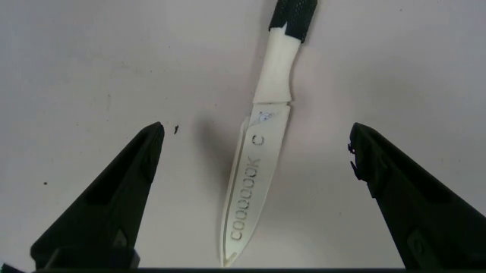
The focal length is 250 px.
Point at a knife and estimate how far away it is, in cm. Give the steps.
Position in the image: (262, 130)
Edges: (241, 126), (283, 136)
Size in the image = √((283 - 241)² + (136 - 126)²) = 43 px
Real size ≈ 2.6 cm
Distance from the camera = focal length × real size / size in the image = 250 × 2.6 / 43 = 15.1 cm
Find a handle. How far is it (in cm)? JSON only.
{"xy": [294, 10], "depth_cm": 13.7}
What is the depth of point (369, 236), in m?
0.162
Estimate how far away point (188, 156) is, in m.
0.160
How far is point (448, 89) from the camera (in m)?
0.154
